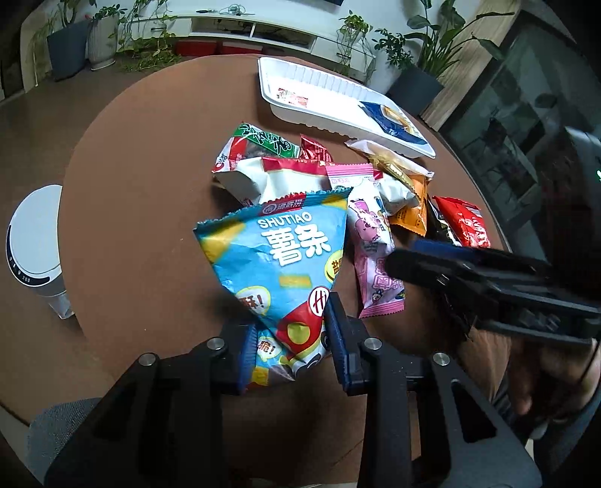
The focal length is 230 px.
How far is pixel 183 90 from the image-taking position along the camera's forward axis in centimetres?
26.6

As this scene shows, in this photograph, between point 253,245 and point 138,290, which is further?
point 138,290

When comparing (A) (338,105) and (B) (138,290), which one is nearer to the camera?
(B) (138,290)

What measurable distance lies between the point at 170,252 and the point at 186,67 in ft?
1.250

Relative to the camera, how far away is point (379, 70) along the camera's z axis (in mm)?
1578

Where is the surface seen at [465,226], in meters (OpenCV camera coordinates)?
(0.210, -0.016, 0.225)

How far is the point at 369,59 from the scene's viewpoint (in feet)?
4.839

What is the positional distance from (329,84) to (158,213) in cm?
36.5

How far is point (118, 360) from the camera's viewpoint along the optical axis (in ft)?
0.348

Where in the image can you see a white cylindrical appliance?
(36, 247)

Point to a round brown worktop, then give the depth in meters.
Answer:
(150, 233), 0.158 meters

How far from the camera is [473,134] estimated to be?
6.100 feet

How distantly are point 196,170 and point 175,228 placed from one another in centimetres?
6.5

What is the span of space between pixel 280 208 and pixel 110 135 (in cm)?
25.0

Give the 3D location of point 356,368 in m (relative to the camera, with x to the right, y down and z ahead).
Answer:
(0.022, 0.043, 0.068)

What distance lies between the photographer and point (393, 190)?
20.6 cm

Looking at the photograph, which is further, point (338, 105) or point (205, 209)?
point (338, 105)

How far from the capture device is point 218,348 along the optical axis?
0.073 m

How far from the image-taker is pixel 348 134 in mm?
280
